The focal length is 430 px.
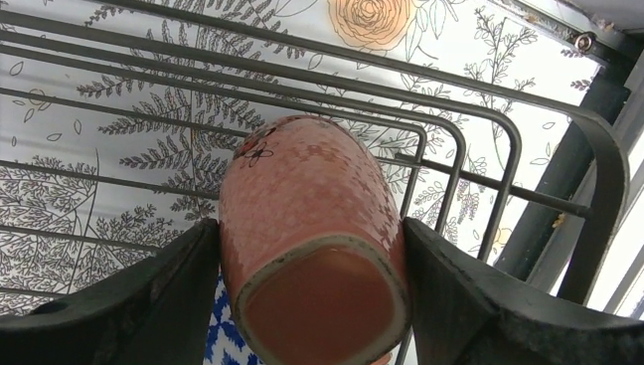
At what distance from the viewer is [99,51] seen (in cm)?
19.1

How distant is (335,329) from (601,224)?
7.6 centimetres

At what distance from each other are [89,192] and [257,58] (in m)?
0.10

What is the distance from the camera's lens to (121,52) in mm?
192

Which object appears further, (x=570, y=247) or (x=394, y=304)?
(x=570, y=247)

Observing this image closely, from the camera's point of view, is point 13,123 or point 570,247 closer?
point 13,123

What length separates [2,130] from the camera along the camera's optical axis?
0.639ft

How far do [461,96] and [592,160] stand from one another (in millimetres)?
102

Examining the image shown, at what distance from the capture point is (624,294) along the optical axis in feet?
0.86

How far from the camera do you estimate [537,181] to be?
23.4 centimetres

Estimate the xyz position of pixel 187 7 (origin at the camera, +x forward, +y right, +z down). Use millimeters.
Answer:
(190, -61, -79)

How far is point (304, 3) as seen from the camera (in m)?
0.20

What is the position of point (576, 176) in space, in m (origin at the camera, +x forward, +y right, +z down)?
(0.255, 0.150, -0.004)

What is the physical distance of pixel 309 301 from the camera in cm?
10.8

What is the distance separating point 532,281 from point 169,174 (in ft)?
0.72

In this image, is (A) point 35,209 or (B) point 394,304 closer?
(B) point 394,304

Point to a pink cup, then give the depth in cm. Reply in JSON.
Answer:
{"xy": [310, 231], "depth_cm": 10.5}

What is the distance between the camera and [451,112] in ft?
0.72
